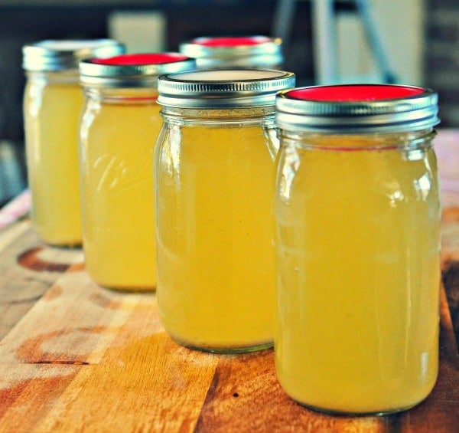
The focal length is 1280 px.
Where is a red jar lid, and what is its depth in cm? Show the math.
Pixel: (357, 109)
Endpoints: (276, 109), (437, 107)
Size in pixels = sqrt((437 - 276)^2 + (109 - 107)^2) = 161 px
Actual size: about 9.4 cm
Depth = focal length * actual size / size in pixels = 1280 * 9.4 / 161 = 74.7 cm
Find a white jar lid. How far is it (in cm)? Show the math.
Pixel: (223, 87)
Endpoints: (159, 92), (294, 84)
Size in pixels = sqrt((294 - 159)^2 + (92 - 84)^2) = 135 px
Actual size: about 8.8 cm
Depth = focal length * actual size / size in pixels = 1280 * 8.8 / 135 = 83.4 cm
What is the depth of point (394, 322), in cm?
76.8
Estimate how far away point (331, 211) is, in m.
0.754
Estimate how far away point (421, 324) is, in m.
0.779
